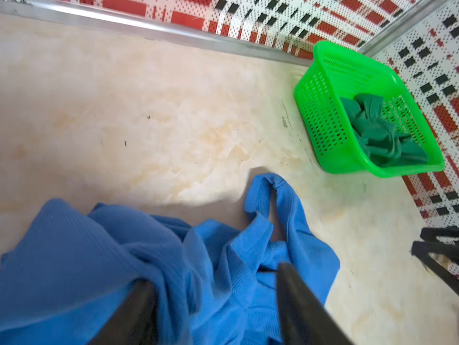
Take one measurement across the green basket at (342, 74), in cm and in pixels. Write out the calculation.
Actual size: about 26.2 cm
Edges: (338, 45), (387, 177)
Apparent size = sqrt((387 - 338)^2 + (177 - 45)^2) = 141 px
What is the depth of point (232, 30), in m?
0.49
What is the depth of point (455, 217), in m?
0.56
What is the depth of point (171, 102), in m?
0.33
